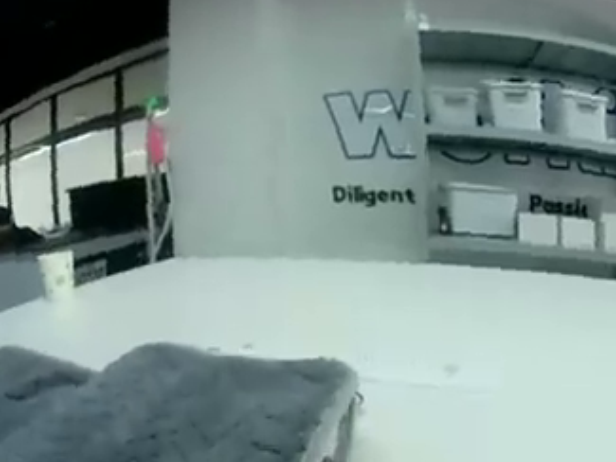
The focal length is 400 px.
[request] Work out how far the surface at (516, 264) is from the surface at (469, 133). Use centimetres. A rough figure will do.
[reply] Roughly 96 cm
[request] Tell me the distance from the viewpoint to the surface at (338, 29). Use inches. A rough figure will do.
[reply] Roughly 101 in
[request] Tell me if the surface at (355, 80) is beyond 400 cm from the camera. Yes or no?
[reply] No
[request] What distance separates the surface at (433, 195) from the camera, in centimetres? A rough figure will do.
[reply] Roughly 226 cm
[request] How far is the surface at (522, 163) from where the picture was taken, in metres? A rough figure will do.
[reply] Roughly 2.31 m
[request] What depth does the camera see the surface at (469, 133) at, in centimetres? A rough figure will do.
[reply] Roughly 181 cm
